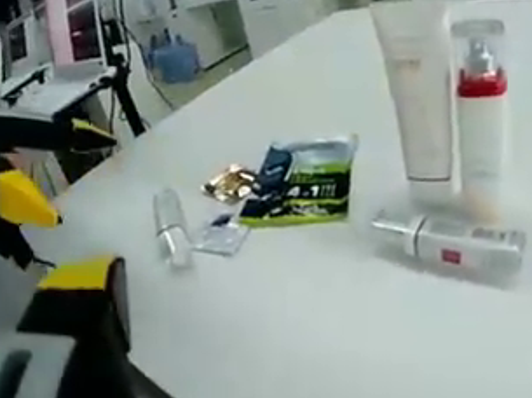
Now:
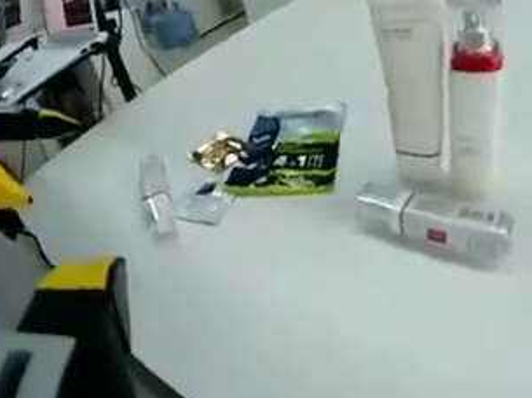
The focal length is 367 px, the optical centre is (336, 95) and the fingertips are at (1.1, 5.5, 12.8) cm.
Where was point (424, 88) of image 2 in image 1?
[434, 115]
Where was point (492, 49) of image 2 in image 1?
[496, 74]
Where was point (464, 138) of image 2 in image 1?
[474, 161]
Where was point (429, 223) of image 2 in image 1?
[443, 245]
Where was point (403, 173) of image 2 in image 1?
[416, 198]
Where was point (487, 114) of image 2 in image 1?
[495, 137]
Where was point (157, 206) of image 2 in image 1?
[173, 239]
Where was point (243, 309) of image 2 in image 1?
[262, 335]
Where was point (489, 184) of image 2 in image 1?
[499, 204]
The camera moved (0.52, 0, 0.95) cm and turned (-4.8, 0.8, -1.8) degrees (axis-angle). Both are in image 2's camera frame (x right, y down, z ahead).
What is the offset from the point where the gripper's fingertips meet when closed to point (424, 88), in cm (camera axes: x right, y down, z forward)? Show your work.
Same point in image 1: (434, 115)
Lens distortion: small
With the camera's turn undone = (434, 115) rotated by (4.8, -0.8, 1.8) degrees = (428, 87)
Disparity in x = 428 - 424 = 4 px, too small to triangulate
Depth: about 27.4 cm
Right of the camera: about 6.7 cm
Down from the camera: about -0.6 cm
From the fingertips = (right, down, depth) - fingertips = (6.7, -0.6, 27.4) - (1.1, 5.5, 12.8) = (5.6, -6.1, 14.6) cm
Between the fingers? no
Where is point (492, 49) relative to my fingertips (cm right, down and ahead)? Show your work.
Same point in image 1: (496, 74)
Lens distortion: too large to triangulate
Depth: about 23.3 cm
Right of the camera: about 10.6 cm
Down from the camera: about -3.1 cm
From the fingertips = (right, down, depth) - fingertips = (10.6, -3.1, 23.3) - (1.1, 5.5, 12.8) = (9.5, -8.6, 10.5) cm
Between the fingers? no
